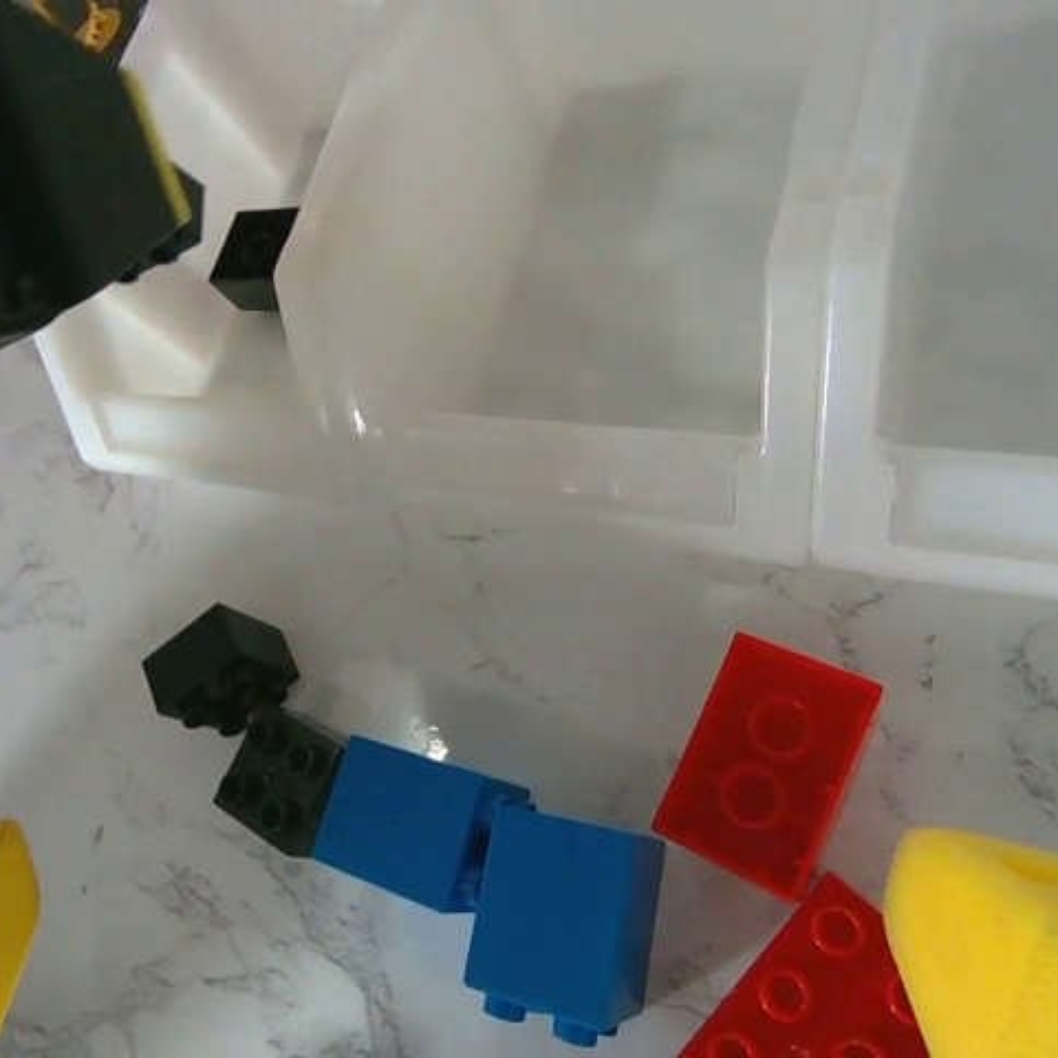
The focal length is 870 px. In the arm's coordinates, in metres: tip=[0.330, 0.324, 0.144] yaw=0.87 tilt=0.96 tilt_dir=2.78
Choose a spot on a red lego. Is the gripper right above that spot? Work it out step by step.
Red lego: pixel (752, 799)
Going straight down, the gripper lands at: (705, 914)
Error right in the picture ≈ 0.017 m
Error up in the picture ≈ 0.021 m
Picture right, in the arm's axes = (cos(yaw), sin(yaw)) = (cos(0.87), sin(0.87)) = (0.645, 0.764)
Picture up, in the arm's axes = (-sin(yaw), cos(yaw)) = (-0.764, 0.645)
Move = error right × picture right + error up × picture up = 0.017 × (0.645, 0.764) + 0.021 × (-0.764, 0.645) = (-0.005, 0.027) m
Goal = tip + move = (0.330, 0.324) + (-0.005, 0.027) = (0.325, 0.351) m
Length of the move = √((-0.005)² + 0.027²) = 0.027 m
Lined up (within 0.02 m)? 0.027 ≥ 0.02, so no
